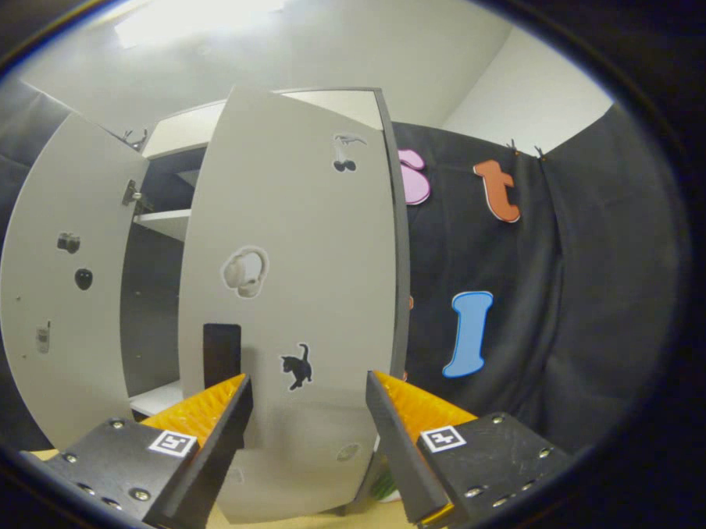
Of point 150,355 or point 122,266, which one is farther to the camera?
point 150,355

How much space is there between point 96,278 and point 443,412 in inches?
19.06

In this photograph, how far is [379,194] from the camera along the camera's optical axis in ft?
1.050

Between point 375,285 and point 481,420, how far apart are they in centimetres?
22.6

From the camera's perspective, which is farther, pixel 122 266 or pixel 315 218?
pixel 122 266

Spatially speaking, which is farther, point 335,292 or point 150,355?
point 150,355

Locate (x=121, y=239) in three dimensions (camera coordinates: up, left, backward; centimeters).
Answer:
(5.9, 40.8, -30.3)

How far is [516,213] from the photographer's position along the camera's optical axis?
0.734m

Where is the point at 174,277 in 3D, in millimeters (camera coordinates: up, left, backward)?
(-33, 429, -495)

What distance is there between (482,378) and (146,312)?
95.9 centimetres

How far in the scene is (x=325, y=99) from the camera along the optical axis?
1.261 feet

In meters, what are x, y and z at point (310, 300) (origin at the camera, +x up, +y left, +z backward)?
(-0.041, 0.042, -0.246)

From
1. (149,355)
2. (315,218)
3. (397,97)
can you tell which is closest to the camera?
(315,218)

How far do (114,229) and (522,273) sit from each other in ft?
3.520

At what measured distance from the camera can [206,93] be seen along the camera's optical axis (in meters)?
1.199

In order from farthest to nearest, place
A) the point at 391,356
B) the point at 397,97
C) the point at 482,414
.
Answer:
1. the point at 397,97
2. the point at 482,414
3. the point at 391,356

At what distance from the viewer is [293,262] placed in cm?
23.9

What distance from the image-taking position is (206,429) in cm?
7.0

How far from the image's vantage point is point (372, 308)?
0.289 metres

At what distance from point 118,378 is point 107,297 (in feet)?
0.605

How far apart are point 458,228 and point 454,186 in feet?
0.529

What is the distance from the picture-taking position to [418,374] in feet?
2.150

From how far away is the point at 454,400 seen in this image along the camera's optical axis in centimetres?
65.5
